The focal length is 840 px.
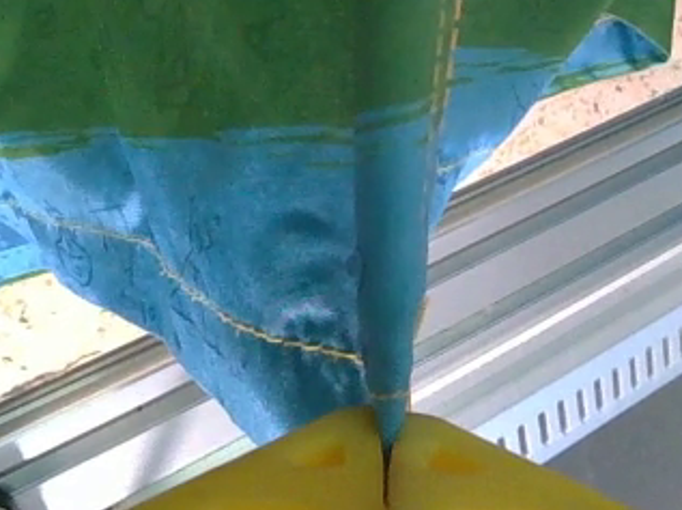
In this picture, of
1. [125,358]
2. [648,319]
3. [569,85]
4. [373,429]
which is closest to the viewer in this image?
[373,429]

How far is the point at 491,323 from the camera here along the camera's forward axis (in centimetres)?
34.3

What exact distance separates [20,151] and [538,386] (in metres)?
0.241

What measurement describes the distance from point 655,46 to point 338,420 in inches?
11.29

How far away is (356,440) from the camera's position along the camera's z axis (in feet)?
0.280

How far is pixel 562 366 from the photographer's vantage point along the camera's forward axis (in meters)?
0.369

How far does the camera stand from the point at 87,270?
0.742 feet

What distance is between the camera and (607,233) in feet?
1.175

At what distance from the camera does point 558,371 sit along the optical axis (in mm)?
369

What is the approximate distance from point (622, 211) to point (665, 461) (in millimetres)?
146

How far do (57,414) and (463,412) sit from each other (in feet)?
0.527

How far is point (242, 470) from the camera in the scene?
3.16 inches

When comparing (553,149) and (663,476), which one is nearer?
(553,149)

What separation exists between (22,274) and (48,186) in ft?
0.123

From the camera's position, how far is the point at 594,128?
33.6 centimetres

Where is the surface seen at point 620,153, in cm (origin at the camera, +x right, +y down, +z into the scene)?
(11.8, -4.3, 34.7)

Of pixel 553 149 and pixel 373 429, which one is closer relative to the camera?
pixel 373 429

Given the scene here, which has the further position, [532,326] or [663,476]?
[663,476]

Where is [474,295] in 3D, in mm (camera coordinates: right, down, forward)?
(53, 16, 334)

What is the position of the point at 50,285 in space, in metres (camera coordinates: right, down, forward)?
(-0.086, 0.008, 0.255)

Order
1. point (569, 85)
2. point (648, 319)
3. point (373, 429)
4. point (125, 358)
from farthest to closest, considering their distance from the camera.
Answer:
point (648, 319), point (569, 85), point (125, 358), point (373, 429)

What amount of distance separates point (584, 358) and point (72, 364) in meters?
0.219

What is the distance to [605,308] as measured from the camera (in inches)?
14.62
